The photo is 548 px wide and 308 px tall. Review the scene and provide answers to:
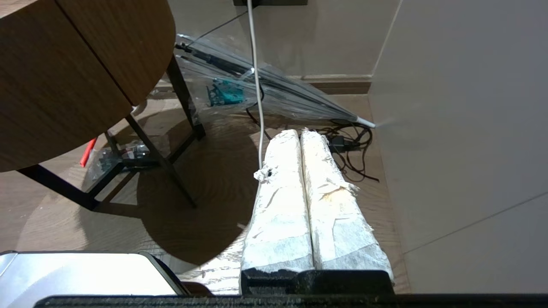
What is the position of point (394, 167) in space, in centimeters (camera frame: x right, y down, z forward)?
(30.8, 2.9, 70.3)

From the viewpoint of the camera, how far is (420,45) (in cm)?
55.5

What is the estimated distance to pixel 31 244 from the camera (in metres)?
0.698

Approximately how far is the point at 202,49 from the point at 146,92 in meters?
0.408

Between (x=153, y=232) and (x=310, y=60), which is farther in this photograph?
(x=310, y=60)

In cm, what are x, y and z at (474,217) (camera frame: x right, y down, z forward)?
(30.4, 9.4, 41.5)

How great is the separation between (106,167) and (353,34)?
769 mm

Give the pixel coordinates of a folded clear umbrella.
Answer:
(274, 91)

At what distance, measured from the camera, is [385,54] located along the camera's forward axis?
0.741 meters

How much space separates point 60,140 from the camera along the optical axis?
307 mm

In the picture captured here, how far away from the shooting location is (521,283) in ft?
1.105

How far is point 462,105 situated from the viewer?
43.2 centimetres

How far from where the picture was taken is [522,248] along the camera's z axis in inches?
13.11

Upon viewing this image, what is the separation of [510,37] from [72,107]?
521 mm

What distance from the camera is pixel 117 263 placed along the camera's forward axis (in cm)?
42.8

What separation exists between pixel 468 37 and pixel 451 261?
0.370 m

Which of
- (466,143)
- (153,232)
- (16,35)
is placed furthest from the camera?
(153,232)

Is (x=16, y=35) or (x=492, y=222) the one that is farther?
(x=492, y=222)
